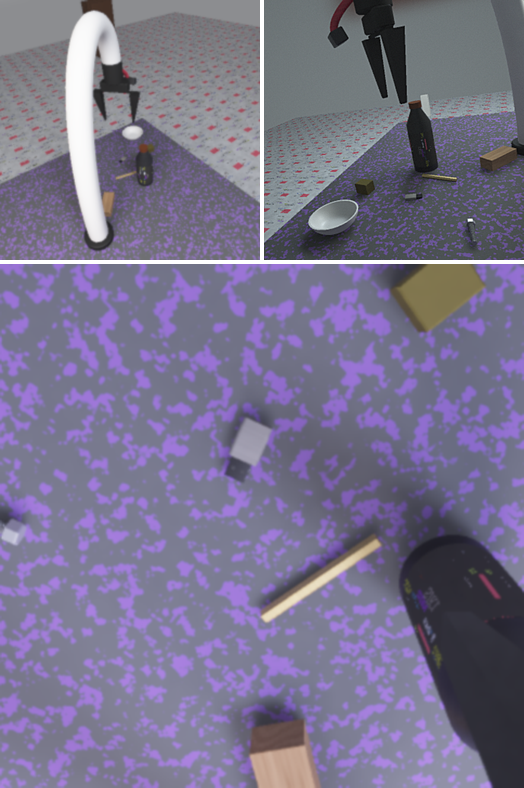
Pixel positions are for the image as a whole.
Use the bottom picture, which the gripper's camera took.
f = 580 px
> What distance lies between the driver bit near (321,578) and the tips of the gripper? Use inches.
~8.3 inches.
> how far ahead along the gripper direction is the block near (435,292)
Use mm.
~178 millimetres.
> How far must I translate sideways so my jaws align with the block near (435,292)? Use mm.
Right by 83 millimetres.
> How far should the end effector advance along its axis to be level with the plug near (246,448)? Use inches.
~7.7 inches.
